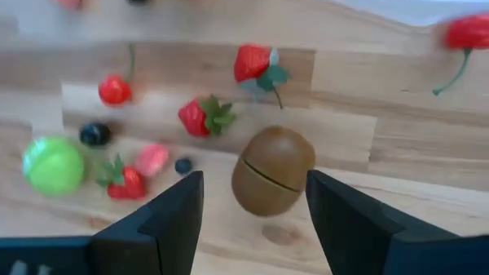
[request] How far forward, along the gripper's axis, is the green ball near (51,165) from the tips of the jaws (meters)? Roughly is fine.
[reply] 0.11 meters.
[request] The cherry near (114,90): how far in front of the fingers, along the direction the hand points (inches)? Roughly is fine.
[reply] 5 inches.
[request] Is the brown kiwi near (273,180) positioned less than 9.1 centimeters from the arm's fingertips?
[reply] Yes.
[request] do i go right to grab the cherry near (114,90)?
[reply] No.
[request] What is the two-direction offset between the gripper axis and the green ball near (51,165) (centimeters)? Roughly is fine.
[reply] Left 17 centimeters, down 5 centimeters.
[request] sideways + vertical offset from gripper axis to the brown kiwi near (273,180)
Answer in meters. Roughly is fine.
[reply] Right 0.02 meters, down 0.03 meters.
